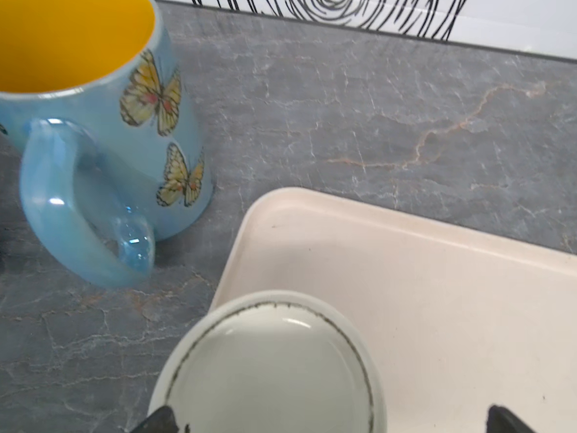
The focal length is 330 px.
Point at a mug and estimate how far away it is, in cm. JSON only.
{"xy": [53, 47], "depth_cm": 16.9}
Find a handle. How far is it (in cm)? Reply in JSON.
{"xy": [60, 157], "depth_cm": 12.5}
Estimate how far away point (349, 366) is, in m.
0.119
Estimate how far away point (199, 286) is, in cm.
21.3
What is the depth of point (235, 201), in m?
0.245
